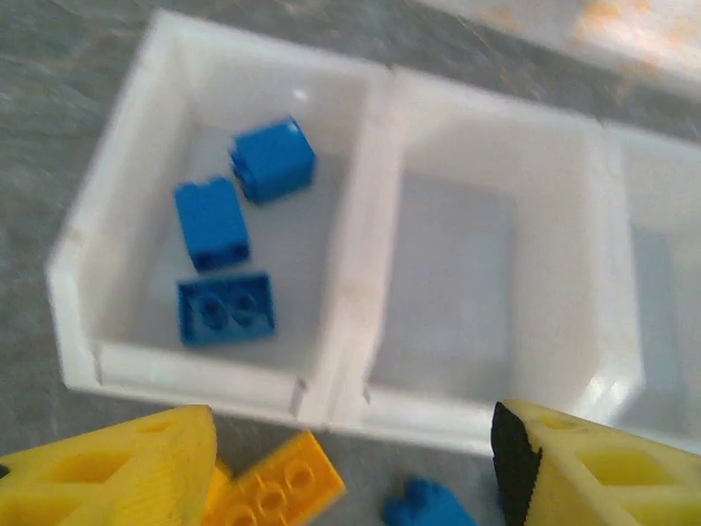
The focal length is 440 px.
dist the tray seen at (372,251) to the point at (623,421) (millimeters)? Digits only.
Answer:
205
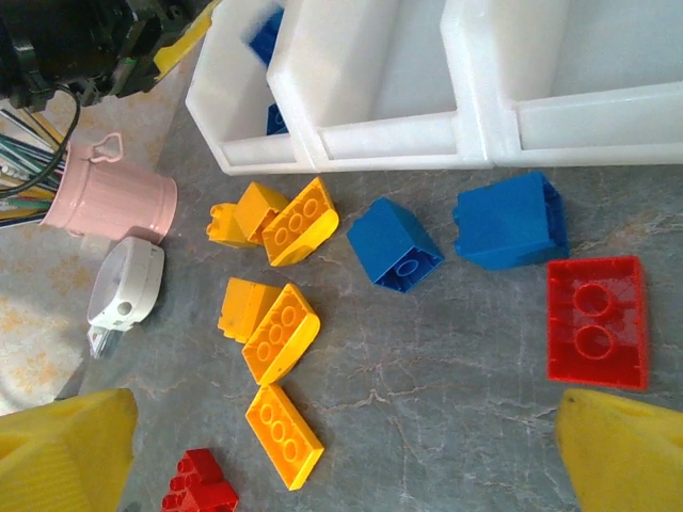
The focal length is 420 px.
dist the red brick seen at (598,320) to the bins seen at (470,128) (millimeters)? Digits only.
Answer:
97
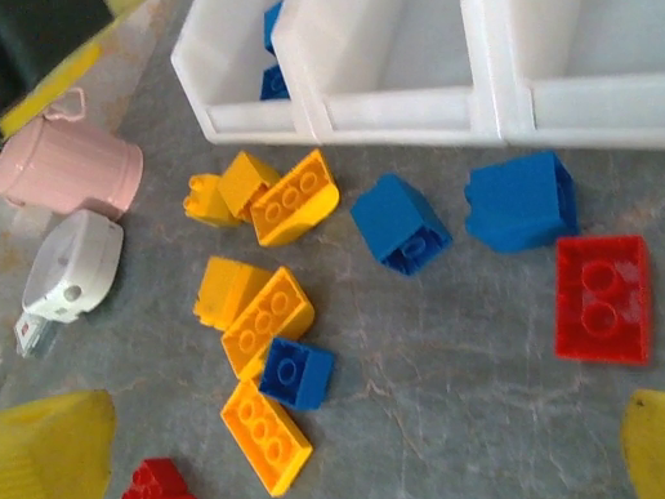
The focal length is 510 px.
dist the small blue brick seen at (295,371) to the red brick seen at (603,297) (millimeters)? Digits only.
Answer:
160
